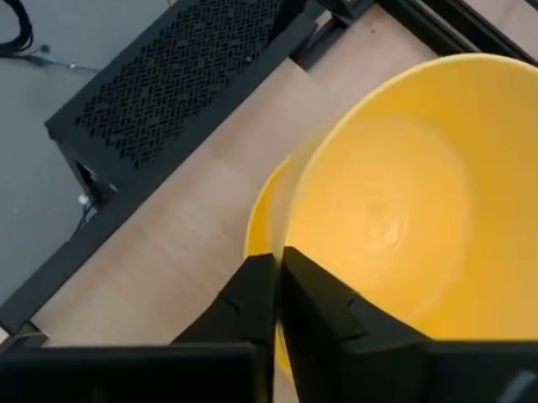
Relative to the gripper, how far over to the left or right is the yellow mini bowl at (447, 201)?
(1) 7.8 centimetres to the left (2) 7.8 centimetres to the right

(2) 7.8 centimetres to the right

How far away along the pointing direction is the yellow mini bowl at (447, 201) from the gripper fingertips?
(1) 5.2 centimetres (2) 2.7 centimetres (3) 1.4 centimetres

(1) 5.2 centimetres

